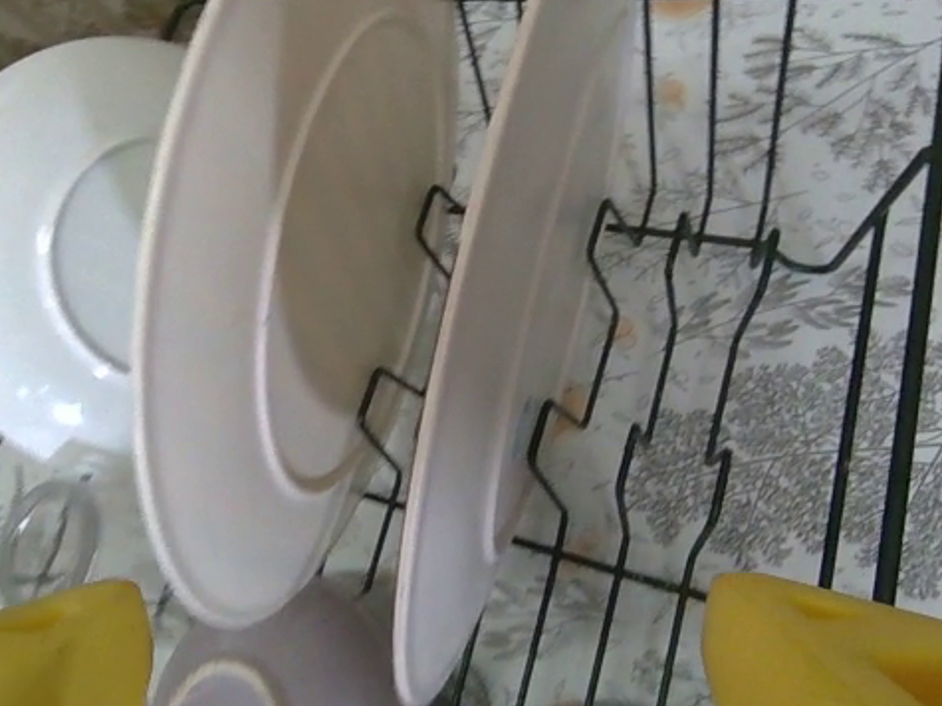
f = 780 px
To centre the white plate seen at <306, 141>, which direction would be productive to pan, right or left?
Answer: left
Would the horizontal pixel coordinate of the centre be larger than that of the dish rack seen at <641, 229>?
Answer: no
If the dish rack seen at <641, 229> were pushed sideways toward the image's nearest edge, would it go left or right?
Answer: right
